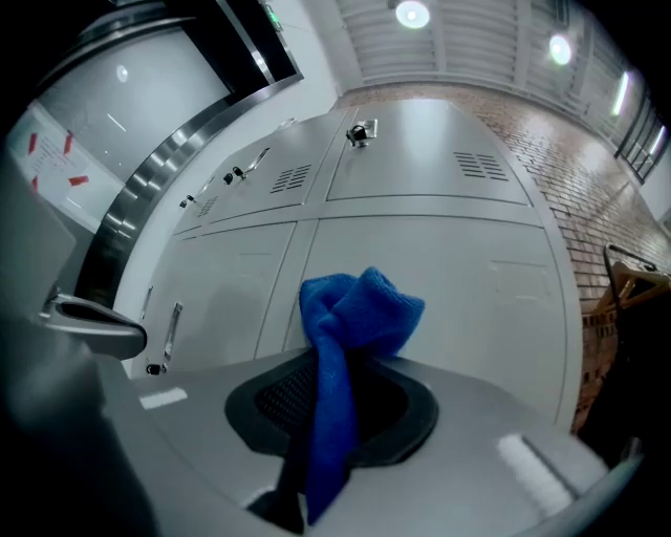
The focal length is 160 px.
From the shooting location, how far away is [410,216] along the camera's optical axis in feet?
0.48

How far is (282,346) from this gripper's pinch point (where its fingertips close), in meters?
0.05

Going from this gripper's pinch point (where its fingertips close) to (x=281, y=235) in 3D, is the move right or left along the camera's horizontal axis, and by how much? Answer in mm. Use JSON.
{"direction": "left", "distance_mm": 61}

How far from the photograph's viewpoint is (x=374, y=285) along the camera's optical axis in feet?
0.30

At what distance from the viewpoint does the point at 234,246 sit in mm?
218

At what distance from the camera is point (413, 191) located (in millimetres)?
158

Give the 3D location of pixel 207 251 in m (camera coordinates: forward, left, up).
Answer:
(0.247, 0.240, 0.032)

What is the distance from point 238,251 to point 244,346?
0.13m

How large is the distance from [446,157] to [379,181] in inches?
4.28

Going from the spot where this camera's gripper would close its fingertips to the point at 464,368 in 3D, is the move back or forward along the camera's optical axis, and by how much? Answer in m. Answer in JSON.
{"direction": "back", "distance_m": 0.024}

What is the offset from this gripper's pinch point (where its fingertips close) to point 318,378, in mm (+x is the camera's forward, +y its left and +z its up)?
(-17, 4, -17)

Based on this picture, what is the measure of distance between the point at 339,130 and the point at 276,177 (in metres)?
0.18

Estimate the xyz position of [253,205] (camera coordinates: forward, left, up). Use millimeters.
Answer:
(251, 146, 112)

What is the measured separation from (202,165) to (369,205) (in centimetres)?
81.5

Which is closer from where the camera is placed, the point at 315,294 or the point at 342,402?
the point at 342,402

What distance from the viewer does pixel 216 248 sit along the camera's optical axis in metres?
0.24

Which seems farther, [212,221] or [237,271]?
[212,221]

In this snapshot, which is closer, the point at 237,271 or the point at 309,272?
the point at 309,272

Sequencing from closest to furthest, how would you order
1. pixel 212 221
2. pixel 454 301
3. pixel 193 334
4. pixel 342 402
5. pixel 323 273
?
1. pixel 342 402
2. pixel 454 301
3. pixel 323 273
4. pixel 193 334
5. pixel 212 221

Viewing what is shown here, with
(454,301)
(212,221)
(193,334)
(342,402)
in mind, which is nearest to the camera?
(342,402)

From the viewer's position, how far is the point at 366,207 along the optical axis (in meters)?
0.17

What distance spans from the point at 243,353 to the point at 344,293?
12.7 centimetres

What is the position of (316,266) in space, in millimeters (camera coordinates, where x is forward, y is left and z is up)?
(156, 20, 1)

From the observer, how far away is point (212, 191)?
0.40 meters

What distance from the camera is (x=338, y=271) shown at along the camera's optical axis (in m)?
0.15

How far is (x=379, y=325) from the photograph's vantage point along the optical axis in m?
0.09

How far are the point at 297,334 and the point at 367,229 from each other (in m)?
0.12
